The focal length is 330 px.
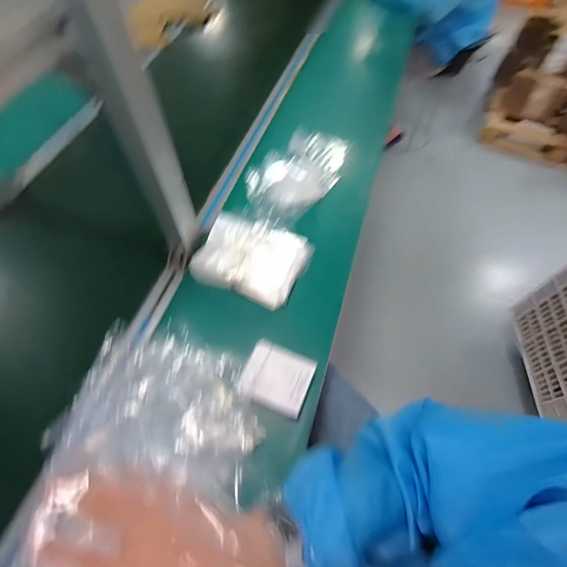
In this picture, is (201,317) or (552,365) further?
(552,365)

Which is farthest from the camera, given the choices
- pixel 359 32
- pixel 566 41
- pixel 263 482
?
pixel 566 41

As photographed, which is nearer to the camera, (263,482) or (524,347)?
(263,482)

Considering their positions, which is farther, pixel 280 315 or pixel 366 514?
pixel 280 315

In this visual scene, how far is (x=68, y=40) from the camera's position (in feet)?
1.09

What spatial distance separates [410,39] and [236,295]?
4.958 ft

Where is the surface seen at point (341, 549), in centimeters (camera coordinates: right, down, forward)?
(5.2, 23.7, 29.0)

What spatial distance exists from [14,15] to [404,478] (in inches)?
22.99

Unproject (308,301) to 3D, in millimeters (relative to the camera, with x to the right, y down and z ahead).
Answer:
(45, 33, 593)

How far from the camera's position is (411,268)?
8.807 ft

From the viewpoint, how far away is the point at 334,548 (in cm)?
28.9

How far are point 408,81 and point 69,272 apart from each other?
5.990 ft

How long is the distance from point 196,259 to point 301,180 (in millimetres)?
309

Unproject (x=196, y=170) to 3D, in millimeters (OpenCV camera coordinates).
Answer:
(-280, -362, 1055)

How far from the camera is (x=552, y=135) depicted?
6.829ft

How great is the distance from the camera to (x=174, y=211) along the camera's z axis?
0.53 metres

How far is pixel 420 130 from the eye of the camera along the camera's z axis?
199.1cm

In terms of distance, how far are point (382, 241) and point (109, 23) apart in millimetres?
2545

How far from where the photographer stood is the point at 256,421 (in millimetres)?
486

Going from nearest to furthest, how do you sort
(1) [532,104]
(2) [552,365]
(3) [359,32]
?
(2) [552,365], (3) [359,32], (1) [532,104]

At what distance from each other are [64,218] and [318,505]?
856mm

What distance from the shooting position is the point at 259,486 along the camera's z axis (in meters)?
0.45

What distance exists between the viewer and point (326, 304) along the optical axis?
1.951ft
